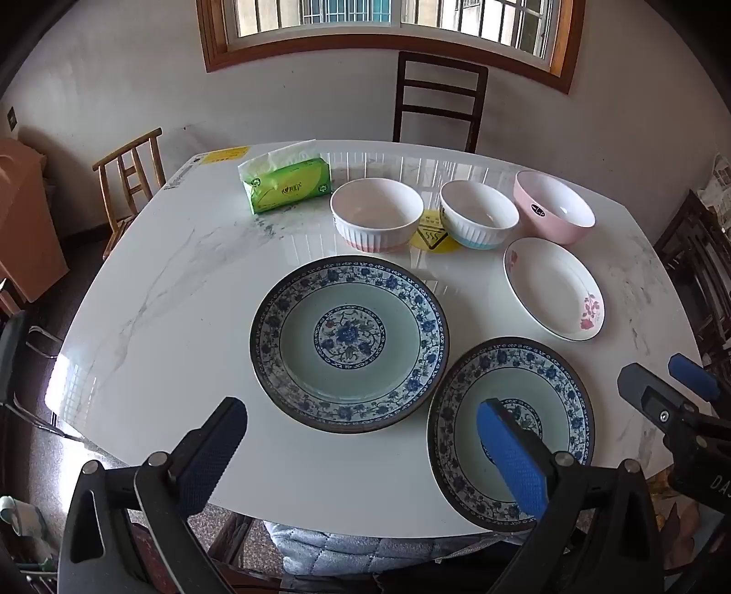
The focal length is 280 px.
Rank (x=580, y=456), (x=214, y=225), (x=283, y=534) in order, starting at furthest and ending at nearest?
1. (x=214, y=225)
2. (x=283, y=534)
3. (x=580, y=456)

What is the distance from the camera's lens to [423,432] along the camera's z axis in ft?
0.782

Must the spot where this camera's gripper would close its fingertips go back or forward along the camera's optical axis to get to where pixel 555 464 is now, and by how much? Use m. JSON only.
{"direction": "back", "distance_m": 0.071}

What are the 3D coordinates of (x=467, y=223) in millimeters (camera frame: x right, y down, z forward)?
(130, -111, 309)

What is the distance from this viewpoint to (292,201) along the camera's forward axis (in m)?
0.412

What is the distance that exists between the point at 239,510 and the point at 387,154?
0.641 m

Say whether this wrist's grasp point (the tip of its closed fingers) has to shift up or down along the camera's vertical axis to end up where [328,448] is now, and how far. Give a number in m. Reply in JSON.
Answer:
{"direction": "down", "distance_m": 0.085}

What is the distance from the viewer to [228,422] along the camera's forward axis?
87 millimetres

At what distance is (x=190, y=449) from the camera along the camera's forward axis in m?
0.067

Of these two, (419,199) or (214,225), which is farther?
(214,225)

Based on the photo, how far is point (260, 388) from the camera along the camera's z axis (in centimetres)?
26.0

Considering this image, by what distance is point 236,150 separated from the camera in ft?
1.858

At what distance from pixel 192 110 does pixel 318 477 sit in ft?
4.661

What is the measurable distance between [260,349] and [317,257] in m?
0.147

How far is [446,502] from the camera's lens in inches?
7.95

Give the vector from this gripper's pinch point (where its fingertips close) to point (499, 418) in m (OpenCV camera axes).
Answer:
(0.051, 0.003, -0.042)

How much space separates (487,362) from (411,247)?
18.2 cm

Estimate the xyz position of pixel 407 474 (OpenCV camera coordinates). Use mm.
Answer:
(42, 141, 218)

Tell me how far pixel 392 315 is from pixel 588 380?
0.266 meters

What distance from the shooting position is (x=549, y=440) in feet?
0.718

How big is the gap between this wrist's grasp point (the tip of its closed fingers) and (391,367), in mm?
141

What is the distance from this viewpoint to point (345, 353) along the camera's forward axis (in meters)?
0.276

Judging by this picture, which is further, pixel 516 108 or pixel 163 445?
pixel 516 108

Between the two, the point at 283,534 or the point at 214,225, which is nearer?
the point at 283,534

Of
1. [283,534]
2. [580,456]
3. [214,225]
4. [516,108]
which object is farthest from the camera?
[516,108]

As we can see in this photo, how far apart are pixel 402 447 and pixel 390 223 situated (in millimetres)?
291

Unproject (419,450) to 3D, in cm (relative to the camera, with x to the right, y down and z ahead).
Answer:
(5.3, 12.2, 23.0)
